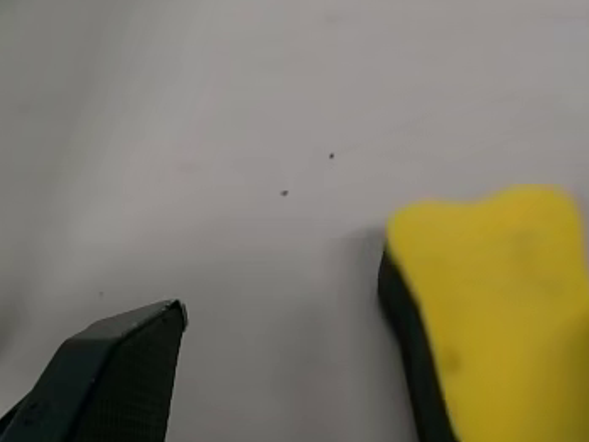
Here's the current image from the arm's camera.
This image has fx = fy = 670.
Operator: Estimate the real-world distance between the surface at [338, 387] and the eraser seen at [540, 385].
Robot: 1.4 inches
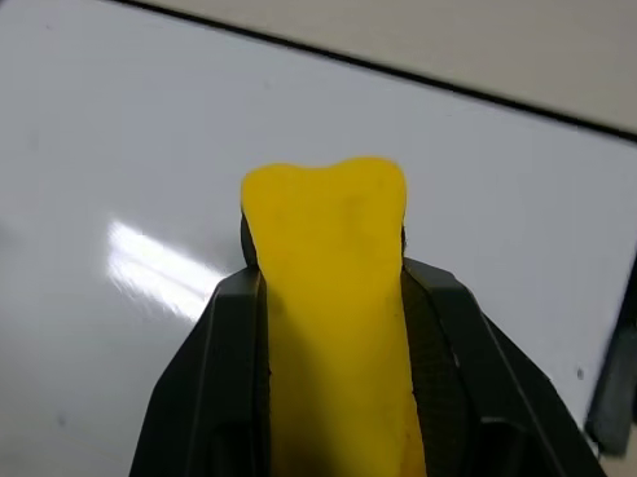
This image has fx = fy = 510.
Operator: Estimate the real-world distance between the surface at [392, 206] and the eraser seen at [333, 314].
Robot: 1.1 inches
